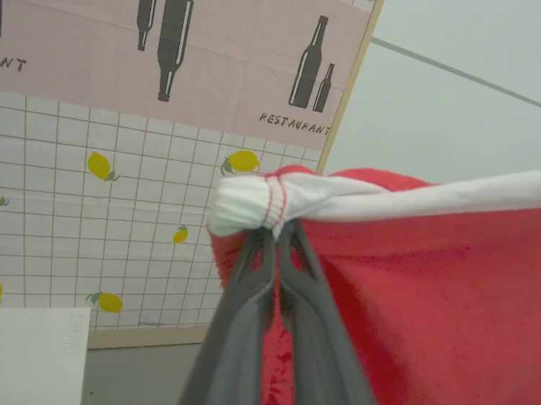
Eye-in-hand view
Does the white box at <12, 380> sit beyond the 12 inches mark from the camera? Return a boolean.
true
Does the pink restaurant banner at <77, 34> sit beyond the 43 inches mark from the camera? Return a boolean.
false
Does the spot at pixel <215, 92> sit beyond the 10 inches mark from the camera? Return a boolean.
true
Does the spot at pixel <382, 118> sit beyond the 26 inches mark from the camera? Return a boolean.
true
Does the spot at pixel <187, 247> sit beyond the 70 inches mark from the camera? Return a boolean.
false
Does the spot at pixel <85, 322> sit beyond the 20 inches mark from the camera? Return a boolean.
true
